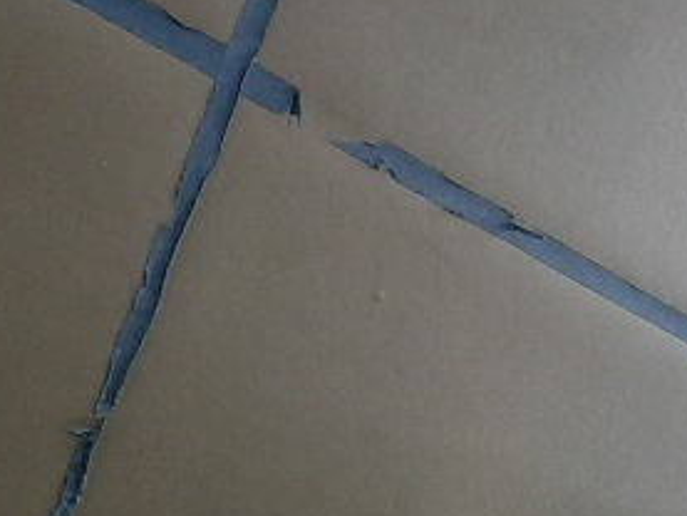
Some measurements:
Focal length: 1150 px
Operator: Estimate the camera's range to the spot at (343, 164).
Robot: 0.364 m.
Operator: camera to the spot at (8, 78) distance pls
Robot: 0.298 m.
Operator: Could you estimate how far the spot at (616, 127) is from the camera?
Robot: 0.437 m.
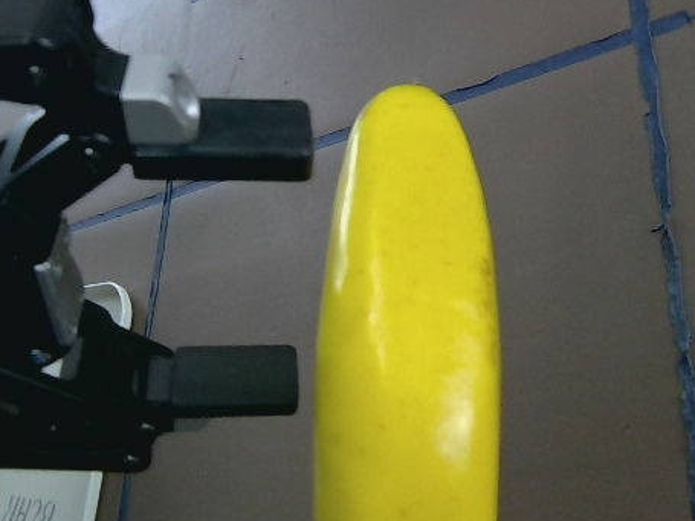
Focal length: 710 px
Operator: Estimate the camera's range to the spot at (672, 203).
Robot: 0.343 m.
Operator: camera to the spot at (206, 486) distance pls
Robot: 0.487 m.
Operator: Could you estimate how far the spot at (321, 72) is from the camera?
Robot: 0.528 m.
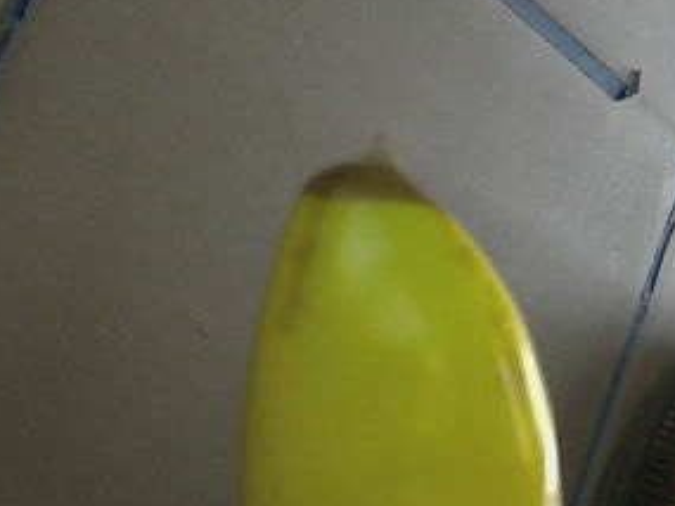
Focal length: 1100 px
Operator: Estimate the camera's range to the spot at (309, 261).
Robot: 0.169 m.
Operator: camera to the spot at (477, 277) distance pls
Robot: 0.176 m.
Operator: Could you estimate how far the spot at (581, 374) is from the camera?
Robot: 0.503 m.
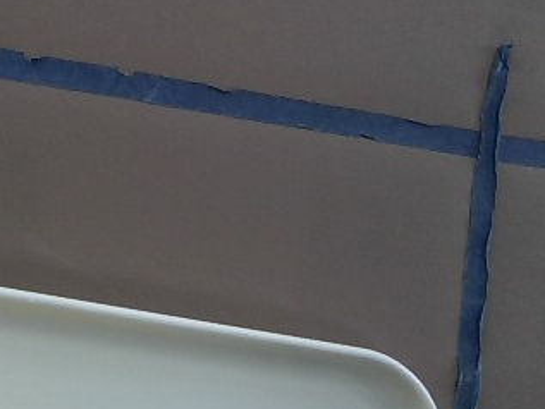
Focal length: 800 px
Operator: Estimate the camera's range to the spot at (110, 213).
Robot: 0.259 m.
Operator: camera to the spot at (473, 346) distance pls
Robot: 0.295 m.
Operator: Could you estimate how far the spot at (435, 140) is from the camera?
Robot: 0.294 m.
